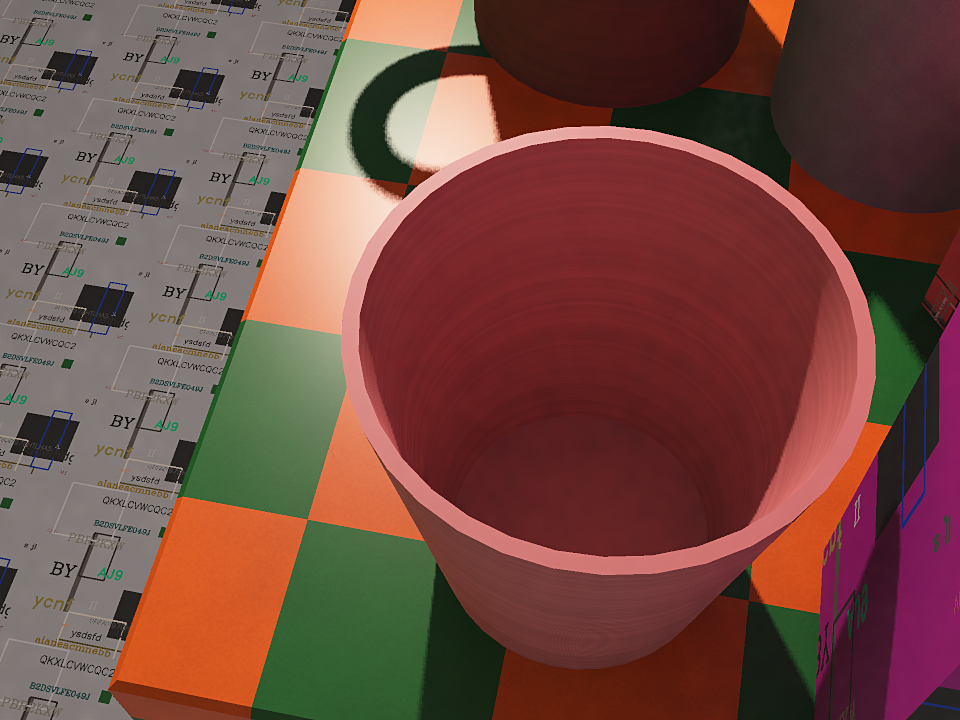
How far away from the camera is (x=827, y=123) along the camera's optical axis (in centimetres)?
33.0

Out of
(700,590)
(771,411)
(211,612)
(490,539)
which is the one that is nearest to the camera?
(490,539)

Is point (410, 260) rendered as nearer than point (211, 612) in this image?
Yes

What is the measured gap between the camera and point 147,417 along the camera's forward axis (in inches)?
51.32

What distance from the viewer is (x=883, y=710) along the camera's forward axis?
21.1 cm

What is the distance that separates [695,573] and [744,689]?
3.34 inches

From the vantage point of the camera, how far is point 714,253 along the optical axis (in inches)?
9.91

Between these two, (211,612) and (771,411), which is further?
(211,612)

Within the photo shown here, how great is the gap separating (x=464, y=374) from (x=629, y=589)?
83 millimetres

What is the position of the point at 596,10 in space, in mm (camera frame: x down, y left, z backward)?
(-91, -30, -331)

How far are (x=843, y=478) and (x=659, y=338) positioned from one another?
0.06m

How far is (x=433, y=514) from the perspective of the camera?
0.20 metres

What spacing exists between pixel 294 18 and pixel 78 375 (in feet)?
1.83

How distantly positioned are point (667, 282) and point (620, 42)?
10.3cm

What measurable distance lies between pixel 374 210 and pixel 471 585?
13.8 centimetres

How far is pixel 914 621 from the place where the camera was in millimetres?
200

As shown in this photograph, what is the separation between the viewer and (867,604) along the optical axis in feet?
0.77

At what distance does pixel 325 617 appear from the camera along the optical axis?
28.3cm

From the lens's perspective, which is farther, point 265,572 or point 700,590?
point 265,572

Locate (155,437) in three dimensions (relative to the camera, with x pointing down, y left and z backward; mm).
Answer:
(79, 331, -1291)

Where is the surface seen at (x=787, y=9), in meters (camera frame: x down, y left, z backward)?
(-0.106, -0.093, -0.382)

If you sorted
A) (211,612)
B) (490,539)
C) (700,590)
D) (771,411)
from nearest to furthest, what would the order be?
(490,539) < (700,590) < (771,411) < (211,612)

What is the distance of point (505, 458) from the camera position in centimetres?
29.8
